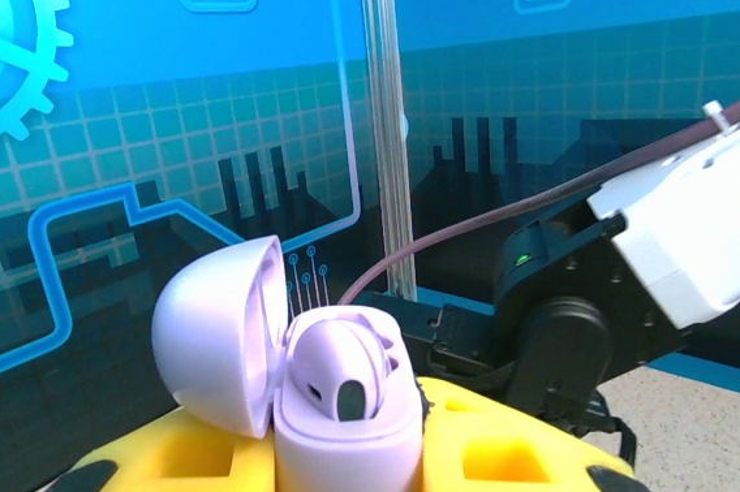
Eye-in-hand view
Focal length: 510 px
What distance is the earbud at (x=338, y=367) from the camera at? 6.5 cm.
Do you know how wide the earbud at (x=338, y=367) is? Somewhere near 1.4 cm.
